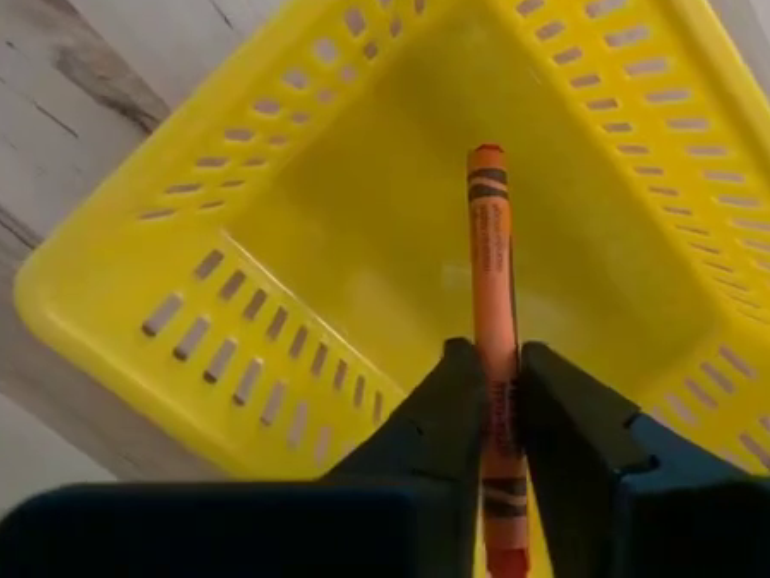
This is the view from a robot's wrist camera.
Looking at the wrist camera feed, what's the up/down separation between the orange-red crayon and the gripper's pointing line? Answer: up by 0.03 m
